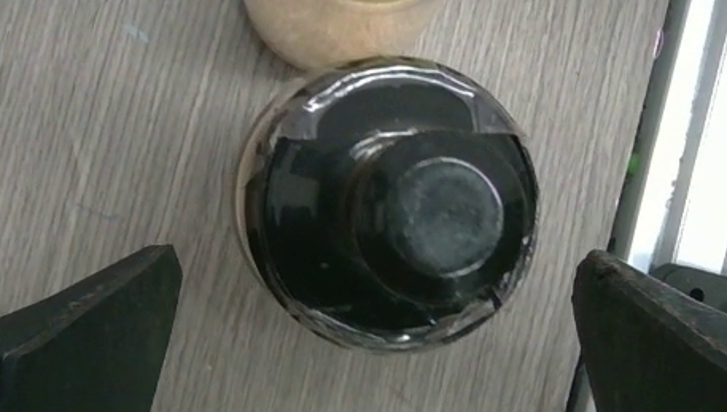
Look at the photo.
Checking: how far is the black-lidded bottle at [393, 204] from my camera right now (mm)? 97 millimeters
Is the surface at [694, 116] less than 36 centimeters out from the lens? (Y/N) Y
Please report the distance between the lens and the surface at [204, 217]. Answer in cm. 22.8 centimeters
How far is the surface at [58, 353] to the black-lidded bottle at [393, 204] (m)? 0.052 meters
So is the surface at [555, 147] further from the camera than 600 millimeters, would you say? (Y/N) N
